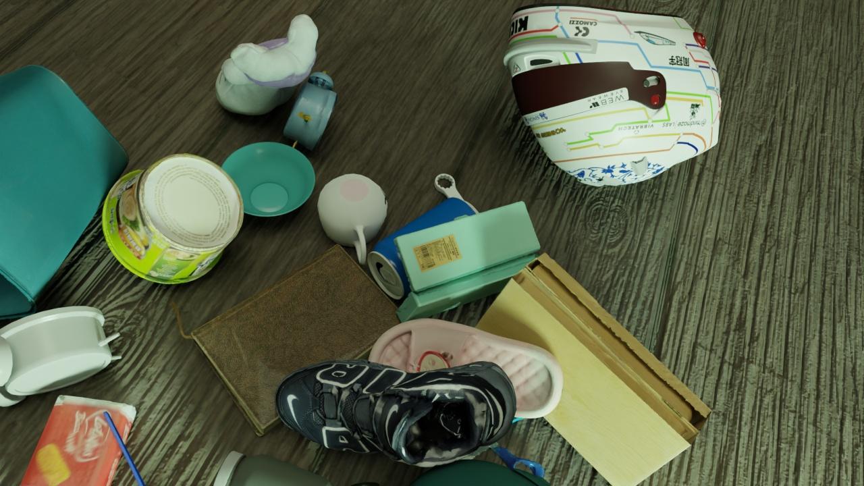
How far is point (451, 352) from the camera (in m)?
0.662
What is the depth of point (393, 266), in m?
0.757
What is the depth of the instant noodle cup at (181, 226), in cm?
72.0
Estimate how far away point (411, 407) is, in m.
0.546
